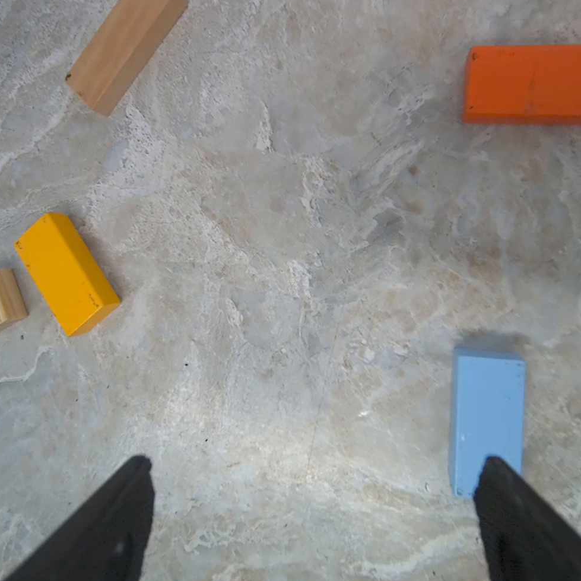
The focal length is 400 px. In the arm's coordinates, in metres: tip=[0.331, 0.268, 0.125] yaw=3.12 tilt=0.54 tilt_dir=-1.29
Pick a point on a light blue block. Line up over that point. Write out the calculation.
Light blue block: pixel (489, 406)
Going straight down, the gripper lands at: (360, 367)
Offset right in the picture ~ 0.060 m
Offset up in the picture ~ -0.011 m
Picture right, in the arm's axes = (cos(yaw), sin(yaw)) = (cos(3.12), sin(3.12)) = (-1.000, 0.022)
Picture up, in the arm's axes = (-sin(yaw), cos(yaw)) = (-0.022, -1.000)
Move = offset right * picture right + offset up * picture up = 0.060 * (-1.000, 0.022) + (-0.011) * (-0.022, -1.000) = (-0.060, 0.012) m
Goal = tip + move = (0.331, 0.268) + (-0.060, 0.012) = (0.271, 0.280) m
Length of the move = sqrt((-0.060)**2 + 0.012**2) = 0.061 m
Lined up already (within 0.02 m)? 0.061 >= 0.02, so no
